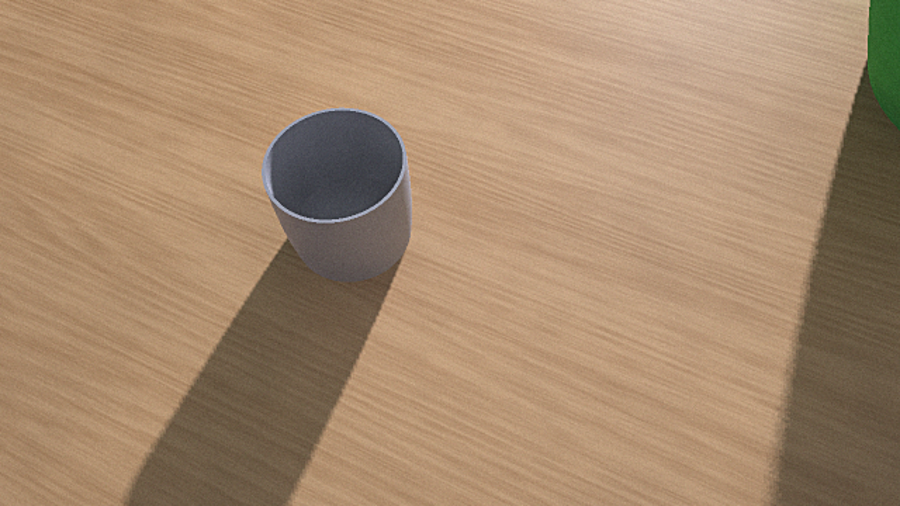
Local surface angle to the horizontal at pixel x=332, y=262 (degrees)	86
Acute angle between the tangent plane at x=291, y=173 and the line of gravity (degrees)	2
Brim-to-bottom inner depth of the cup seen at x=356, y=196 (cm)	4.0
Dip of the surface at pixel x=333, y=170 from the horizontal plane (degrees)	85
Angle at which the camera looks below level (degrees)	58
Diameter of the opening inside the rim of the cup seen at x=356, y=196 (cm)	5.1
